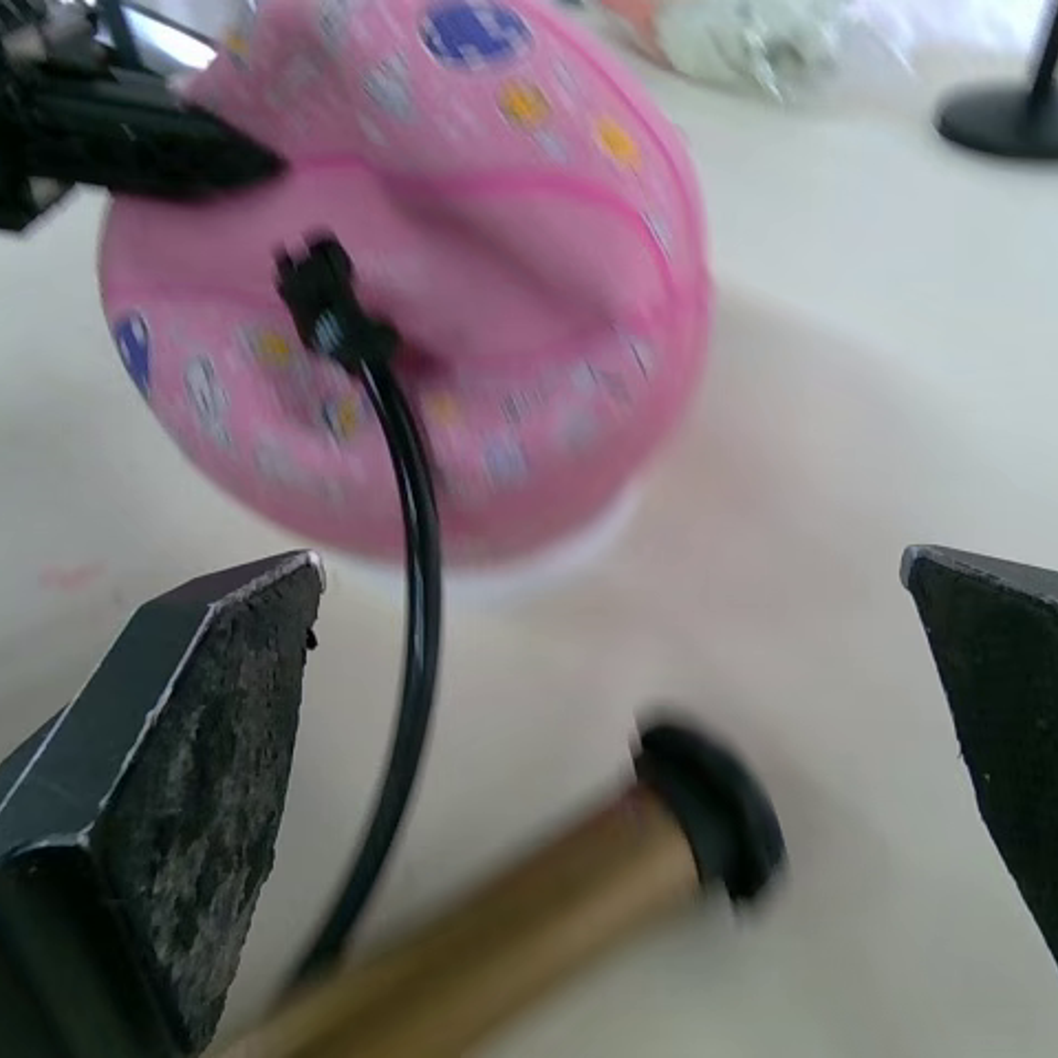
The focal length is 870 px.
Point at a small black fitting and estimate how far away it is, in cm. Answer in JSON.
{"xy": [724, 814], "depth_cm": 19.0}
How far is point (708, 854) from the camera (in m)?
0.19
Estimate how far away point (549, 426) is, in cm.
19.9
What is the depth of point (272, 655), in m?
0.09
